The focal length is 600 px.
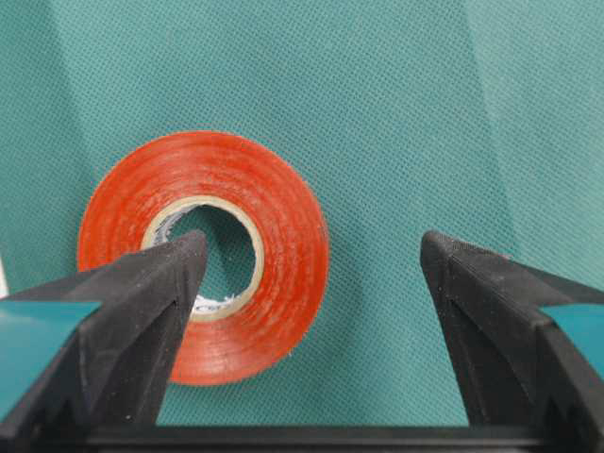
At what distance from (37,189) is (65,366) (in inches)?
5.31

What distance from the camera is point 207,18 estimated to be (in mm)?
191

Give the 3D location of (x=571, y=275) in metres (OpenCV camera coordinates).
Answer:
(0.086, 0.016, 0.185)

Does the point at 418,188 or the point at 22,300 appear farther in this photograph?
the point at 418,188

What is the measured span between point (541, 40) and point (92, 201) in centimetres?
14.4

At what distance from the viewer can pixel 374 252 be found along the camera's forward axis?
7.46 inches

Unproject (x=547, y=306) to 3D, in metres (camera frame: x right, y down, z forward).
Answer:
(0.039, 0.013, 0.093)

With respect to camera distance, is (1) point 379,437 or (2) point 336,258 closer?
(1) point 379,437

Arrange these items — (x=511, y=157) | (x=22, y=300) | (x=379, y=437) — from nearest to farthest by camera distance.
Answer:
(x=379, y=437) → (x=22, y=300) → (x=511, y=157)

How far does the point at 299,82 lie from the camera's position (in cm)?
19.0

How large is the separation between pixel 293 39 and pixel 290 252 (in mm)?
69

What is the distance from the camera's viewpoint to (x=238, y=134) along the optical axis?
0.192 metres

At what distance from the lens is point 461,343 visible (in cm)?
13.2

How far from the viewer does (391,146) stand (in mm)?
188

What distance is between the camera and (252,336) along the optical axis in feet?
0.573

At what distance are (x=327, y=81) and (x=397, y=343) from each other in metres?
0.085

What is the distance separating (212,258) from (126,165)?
4.0 cm

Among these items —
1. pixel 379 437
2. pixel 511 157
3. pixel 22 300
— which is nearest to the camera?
pixel 379 437

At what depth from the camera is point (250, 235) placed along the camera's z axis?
0.571ft

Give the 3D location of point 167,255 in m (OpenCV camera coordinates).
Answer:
(-0.027, 0.007, 0.129)

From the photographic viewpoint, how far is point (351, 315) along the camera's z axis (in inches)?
7.50

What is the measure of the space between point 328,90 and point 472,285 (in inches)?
3.71

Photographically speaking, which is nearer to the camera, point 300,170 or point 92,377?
point 92,377
